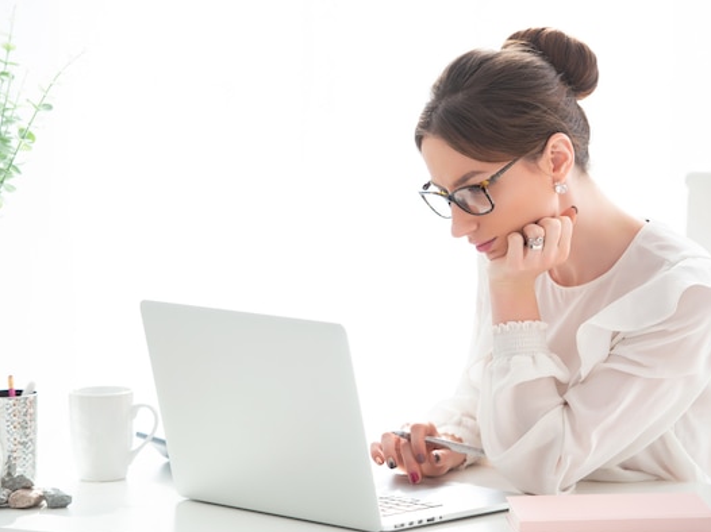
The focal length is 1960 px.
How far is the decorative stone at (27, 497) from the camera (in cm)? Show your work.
Edges: (7, 500), (43, 497)
True size ≈ 4.0 cm
Apparent size = √((43 - 7)² + (500 - 497)²) = 36 px
Distance from the camera = focal length · true size / apparent size = 1960 · 4.0 / 36 = 217.8 cm
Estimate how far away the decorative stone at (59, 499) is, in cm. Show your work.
Edges: (43, 498), (72, 498)
True size ≈ 3.2 cm
Apparent size = 72 - 43 = 29 px
Distance from the camera = focal length · true size / apparent size = 1960 · 3.2 / 29 = 216.3 cm
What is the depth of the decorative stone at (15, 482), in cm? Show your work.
Edges: (1, 483), (33, 483)
True size ≈ 3.6 cm
Apparent size = 33 - 1 = 32 px
Distance from the camera = focal length · true size / apparent size = 1960 · 3.6 / 32 = 220.5 cm
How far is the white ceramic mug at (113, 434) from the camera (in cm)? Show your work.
Edges: (113, 386), (113, 481)
True size ≈ 11.3 cm
Apparent size = 481 - 386 = 95 px
Distance from the camera = focal length · true size / apparent size = 1960 · 11.3 / 95 = 233.1 cm
